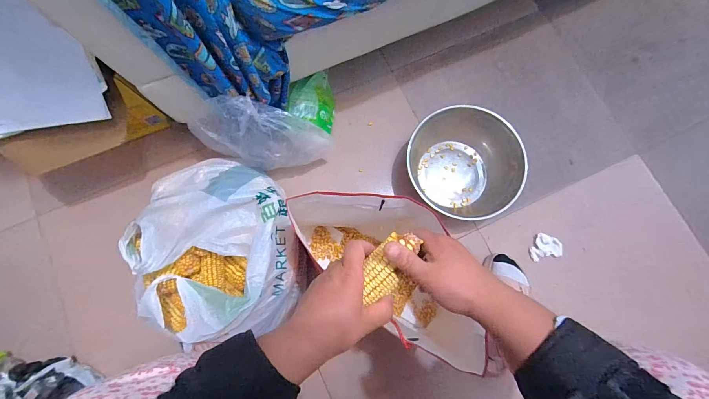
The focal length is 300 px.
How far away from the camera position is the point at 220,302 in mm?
560

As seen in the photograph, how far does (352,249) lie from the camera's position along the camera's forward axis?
1.099ft

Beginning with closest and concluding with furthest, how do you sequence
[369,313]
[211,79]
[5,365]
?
[369,313] → [211,79] → [5,365]

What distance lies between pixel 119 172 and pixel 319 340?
0.808 meters

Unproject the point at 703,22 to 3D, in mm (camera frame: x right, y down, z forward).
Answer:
(1036, -526, 899)

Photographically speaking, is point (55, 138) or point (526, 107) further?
point (526, 107)

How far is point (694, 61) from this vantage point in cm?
91.0

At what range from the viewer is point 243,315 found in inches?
22.11

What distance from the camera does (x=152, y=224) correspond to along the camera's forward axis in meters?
0.600

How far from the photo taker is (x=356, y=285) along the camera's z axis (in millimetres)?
313

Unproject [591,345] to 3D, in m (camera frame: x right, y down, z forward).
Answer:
(0.195, 0.121, 0.250)

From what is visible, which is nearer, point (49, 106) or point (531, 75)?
point (49, 106)

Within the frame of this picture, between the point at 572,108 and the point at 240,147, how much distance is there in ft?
2.855

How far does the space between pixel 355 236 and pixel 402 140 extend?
292 mm

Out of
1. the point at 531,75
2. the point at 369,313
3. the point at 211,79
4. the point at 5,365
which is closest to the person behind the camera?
the point at 369,313

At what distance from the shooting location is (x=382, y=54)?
0.861 meters

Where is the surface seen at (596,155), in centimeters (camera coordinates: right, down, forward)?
(65.2, -11.9, 81.8)

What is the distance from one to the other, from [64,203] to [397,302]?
0.866 m

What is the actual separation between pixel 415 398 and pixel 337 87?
0.814 metres

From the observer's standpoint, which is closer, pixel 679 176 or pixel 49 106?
pixel 49 106

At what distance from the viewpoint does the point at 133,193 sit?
0.818 metres

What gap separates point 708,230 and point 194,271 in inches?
55.39

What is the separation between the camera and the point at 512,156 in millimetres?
711
